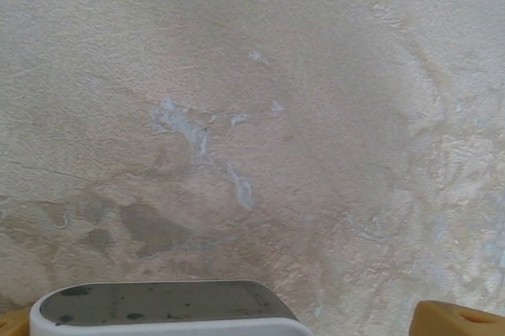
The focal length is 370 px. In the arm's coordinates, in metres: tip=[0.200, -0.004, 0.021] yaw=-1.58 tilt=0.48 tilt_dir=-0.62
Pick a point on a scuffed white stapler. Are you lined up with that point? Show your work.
Scuffed white stapler: at (183, 331)
Going straight down, the gripper lands at: (233, 326)
Error right in the image ≈ -0.016 m
Error up in the image ≈ 0.008 m
Image right, in the arm's axes = (cos(yaw), sin(yaw)) = (cos(-1.58), sin(-1.58)) = (-0.009, -1.000)
Image up, in the arm's axes = (-sin(yaw), cos(yaw)) = (1.000, -0.009)
Move = error right × image right + error up × image up = -0.016 × (-0.009, -1.000) + 0.008 × (1.000, -0.009) = (0.008, 0.016) m
Target = tip + move = (0.200, -0.004) + (0.008, 0.016) = (0.208, 0.012) m
Distance to move = √(0.008² + 0.016²) = 0.018 m
Lined up (within 0.02 m)? 0.018 < 0.02, so yes
